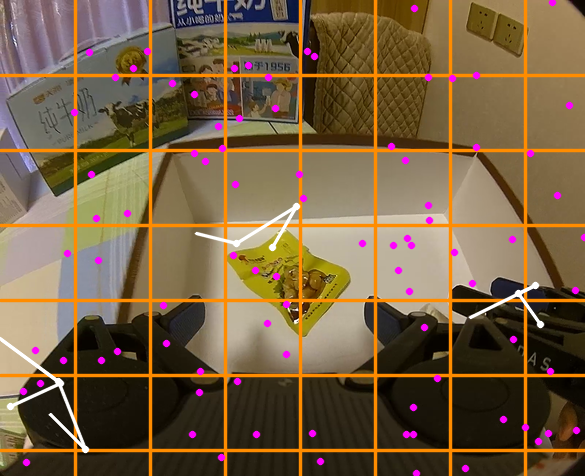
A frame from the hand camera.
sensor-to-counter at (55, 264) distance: 26.8 cm
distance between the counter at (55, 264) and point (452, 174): 52.4 cm
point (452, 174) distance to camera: 27.9 cm
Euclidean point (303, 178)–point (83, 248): 29.6 cm
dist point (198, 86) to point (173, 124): 8.2 cm
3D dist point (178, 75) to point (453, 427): 46.3 cm
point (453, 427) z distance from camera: 3.7 cm
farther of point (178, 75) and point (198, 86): point (198, 86)
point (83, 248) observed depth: 28.8 cm
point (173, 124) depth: 40.3 cm
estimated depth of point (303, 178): 27.6 cm
